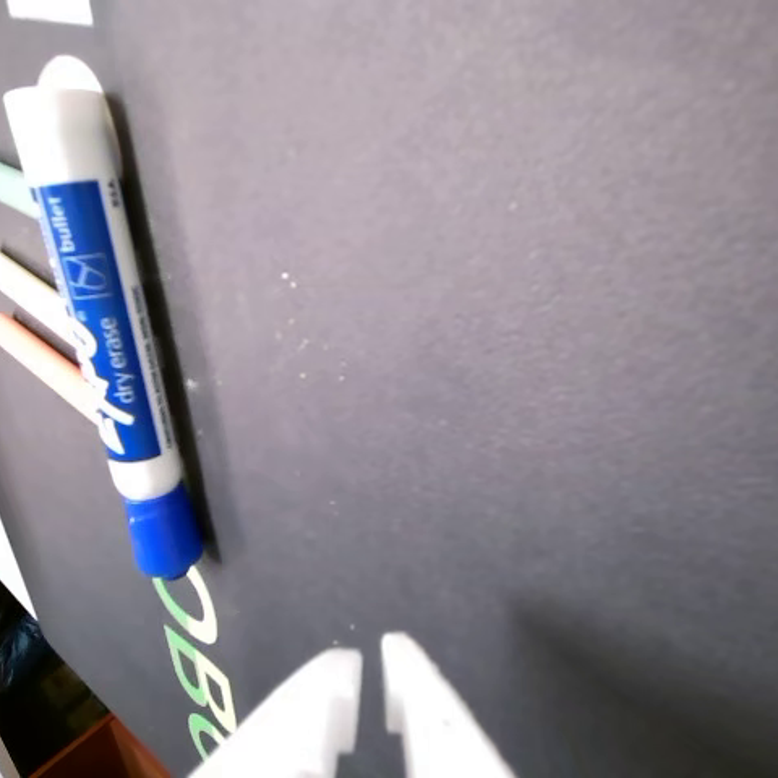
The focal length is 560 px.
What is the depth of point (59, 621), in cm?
31.1
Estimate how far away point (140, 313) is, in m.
0.127
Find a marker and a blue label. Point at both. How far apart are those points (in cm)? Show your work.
Marker: at (62, 130), depth ≈ 10.8 cm
Blue label: at (76, 230), depth ≈ 11.5 cm
Gap in the image plane ≈ 1.7 cm
Depth gap = 11.5 − 10.8 = 0.7 cm
Total distance = √(gap in the image plane² + depth gap²) = √(1.7² + 0.7²) = 1.8 cm
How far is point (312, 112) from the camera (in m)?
0.086
